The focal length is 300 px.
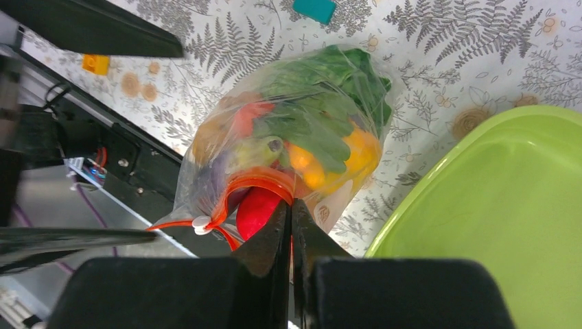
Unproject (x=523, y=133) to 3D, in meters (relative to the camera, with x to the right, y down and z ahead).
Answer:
(0.248, -0.037, 0.317)

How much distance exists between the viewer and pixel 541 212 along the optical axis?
1.084 feet

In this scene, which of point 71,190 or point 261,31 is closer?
point 261,31

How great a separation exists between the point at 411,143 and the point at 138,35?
31.7cm

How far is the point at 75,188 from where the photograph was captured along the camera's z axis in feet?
1.811

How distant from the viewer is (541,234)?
13.13 inches

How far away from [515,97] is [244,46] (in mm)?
339

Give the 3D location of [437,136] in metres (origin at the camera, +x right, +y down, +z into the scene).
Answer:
(0.173, -0.038, 0.355)

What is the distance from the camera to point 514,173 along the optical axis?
13.10 inches

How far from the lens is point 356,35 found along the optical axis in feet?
1.203

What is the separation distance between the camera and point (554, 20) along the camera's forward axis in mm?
305

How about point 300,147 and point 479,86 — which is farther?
point 479,86

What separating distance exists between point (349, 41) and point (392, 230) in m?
0.247

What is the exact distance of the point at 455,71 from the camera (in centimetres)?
34.0

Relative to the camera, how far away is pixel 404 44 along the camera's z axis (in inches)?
13.84

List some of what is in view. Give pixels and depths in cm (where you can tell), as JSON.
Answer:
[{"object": "white slider", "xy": [201, 221]}, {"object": "zip-top bag", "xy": [289, 131], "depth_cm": 18.0}, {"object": "yellow-orange pepper", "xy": [357, 153]}, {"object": "lime-green tray", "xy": [507, 205], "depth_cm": 34.0}]

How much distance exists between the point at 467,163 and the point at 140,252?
0.535 m

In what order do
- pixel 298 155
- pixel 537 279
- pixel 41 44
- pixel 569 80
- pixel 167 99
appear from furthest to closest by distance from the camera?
1. pixel 41 44
2. pixel 167 99
3. pixel 537 279
4. pixel 569 80
5. pixel 298 155
